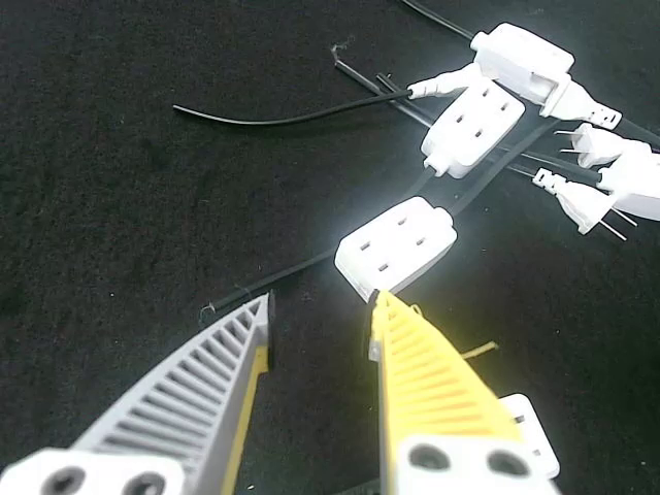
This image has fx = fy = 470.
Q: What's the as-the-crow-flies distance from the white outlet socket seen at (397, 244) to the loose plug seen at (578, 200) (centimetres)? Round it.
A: roughly 10 cm
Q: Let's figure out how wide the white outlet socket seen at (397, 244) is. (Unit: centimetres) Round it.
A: roughly 3 cm
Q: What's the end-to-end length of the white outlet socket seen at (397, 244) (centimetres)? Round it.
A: roughly 6 cm
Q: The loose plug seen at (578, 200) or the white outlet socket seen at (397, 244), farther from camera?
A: the loose plug
